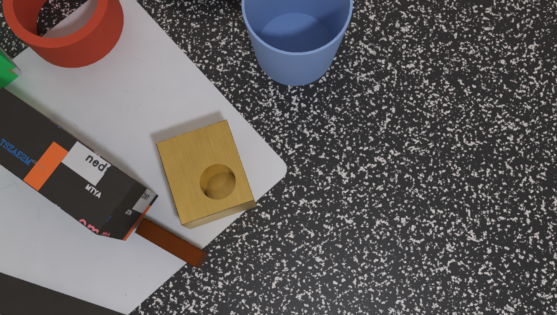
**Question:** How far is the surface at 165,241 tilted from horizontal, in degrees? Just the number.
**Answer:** 0

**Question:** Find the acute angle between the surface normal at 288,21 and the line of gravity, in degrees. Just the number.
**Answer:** 0

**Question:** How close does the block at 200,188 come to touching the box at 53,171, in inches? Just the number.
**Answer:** 0.7

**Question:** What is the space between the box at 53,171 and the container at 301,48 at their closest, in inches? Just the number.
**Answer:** 5.7

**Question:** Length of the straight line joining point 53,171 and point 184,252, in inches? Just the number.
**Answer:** 4.8

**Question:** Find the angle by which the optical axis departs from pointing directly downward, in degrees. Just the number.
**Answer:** 12

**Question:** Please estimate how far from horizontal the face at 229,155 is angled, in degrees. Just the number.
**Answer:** 0

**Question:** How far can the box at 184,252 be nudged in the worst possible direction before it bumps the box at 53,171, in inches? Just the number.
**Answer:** 0.3

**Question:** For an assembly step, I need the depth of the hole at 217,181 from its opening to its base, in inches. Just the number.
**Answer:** 1.6

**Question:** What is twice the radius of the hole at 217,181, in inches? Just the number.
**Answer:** 1.2

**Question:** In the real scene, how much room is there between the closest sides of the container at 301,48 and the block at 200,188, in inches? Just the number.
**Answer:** 2.4

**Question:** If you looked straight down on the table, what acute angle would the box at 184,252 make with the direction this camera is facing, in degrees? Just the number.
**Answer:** 58

